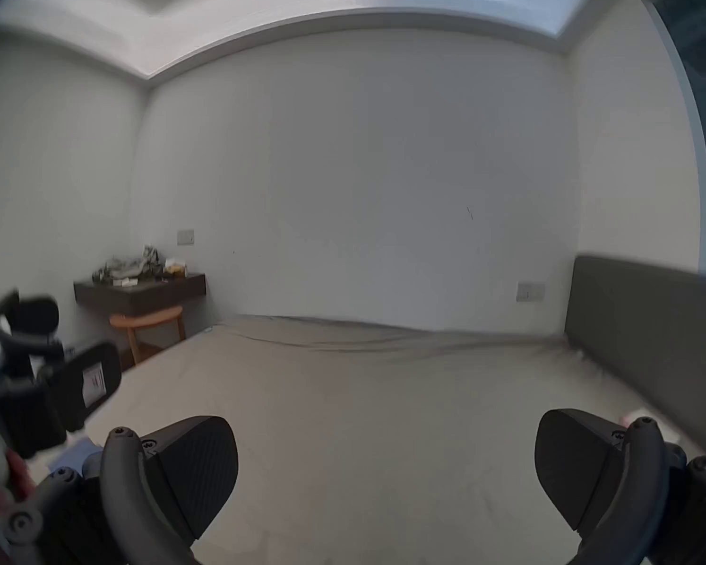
Q1. Relative to the camera, is the surface at x=599, y=412 nearer than the surface at x=242, y=143? Return a boolean.
A1. True

Q2. Can you see whether the surface at x=615, y=295 or the surface at x=452, y=100 is farther from the camera?
A2. surface at x=452, y=100

Q3. I'm wondering how far the surface at x=242, y=143 is from the surface at x=346, y=178. [m]
A3. 0.74

Q4. Distance of the surface at x=454, y=134 from the lens? [m]
A4. 1.22

Q5. Give me the depth of the surface at x=494, y=262. [m]
A5. 1.29

Q6. Let me know the depth of the surface at x=346, y=178. [m]
A6. 1.38

Q7. Quick check: how far is the surface at x=454, y=134 from the surface at x=615, y=295? [m]
A7. 1.13

